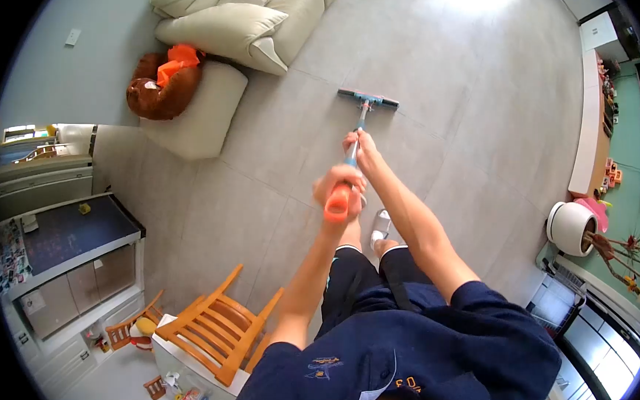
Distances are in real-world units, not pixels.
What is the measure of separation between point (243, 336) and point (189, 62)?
1.61 m

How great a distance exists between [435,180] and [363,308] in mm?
1156

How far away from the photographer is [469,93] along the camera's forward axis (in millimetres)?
1182

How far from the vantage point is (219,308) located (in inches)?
47.76

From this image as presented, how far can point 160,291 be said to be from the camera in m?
1.92

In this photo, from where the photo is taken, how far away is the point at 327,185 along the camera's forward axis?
34.1 cm

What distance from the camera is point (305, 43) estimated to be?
1.34m

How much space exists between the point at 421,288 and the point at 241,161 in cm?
139.0

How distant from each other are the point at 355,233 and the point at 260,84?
115.8 cm

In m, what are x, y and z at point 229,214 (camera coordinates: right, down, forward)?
(-0.690, 0.108, 1.621)

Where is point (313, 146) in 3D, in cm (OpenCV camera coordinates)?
(-4.5, -33.9, 140.8)

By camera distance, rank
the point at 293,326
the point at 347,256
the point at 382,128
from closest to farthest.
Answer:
the point at 293,326 → the point at 347,256 → the point at 382,128

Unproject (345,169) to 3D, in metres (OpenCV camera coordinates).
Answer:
(0.038, -0.046, 0.339)

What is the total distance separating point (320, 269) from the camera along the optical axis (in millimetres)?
416

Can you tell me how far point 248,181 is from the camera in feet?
4.99

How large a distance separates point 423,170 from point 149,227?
253.7cm

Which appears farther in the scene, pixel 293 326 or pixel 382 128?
pixel 382 128

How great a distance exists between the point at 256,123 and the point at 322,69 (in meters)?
0.57

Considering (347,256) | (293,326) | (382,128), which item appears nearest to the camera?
(293,326)

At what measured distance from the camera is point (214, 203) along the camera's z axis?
1.64 m

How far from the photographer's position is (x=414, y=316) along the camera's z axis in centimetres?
29.3

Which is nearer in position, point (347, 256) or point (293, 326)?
point (293, 326)
